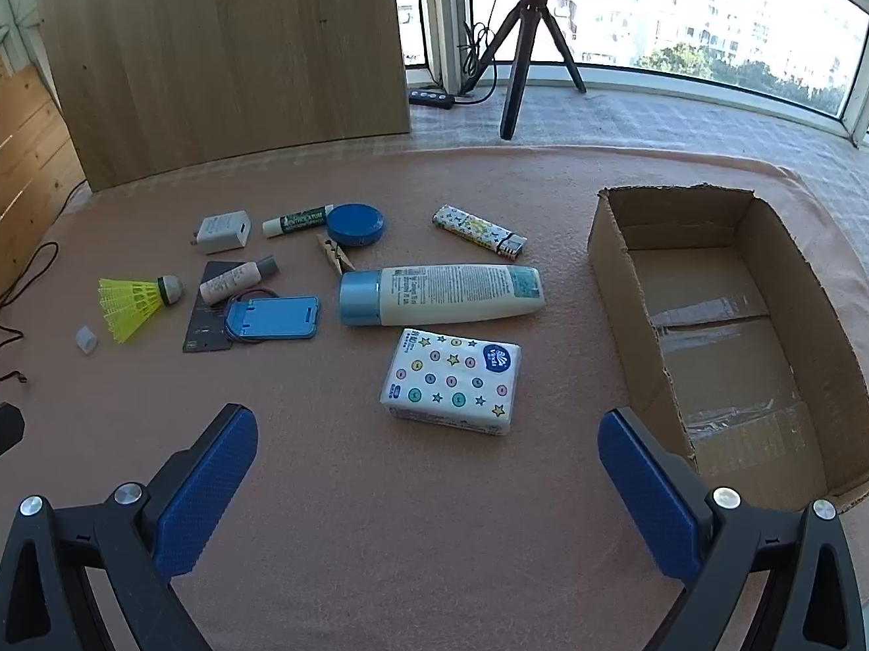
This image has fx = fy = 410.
How broad is the white star-printed tissue pack?
Options: 5.1 cm | 7.6 cm
7.6 cm
For the log: distance between the cardboard box @ (744, 376) and the white star-printed tissue pack @ (444, 379)?
Options: 10.4 cm | 22.7 cm
22.7 cm
I'd like to know the width of the blue cap @ (356, 225).
Options: 19.2 cm | 4.9 cm | 9.7 cm
4.9 cm
Report the depth value at the cardboard box.
Options: 10.7 cm | 23.1 cm | 49.8 cm
23.1 cm
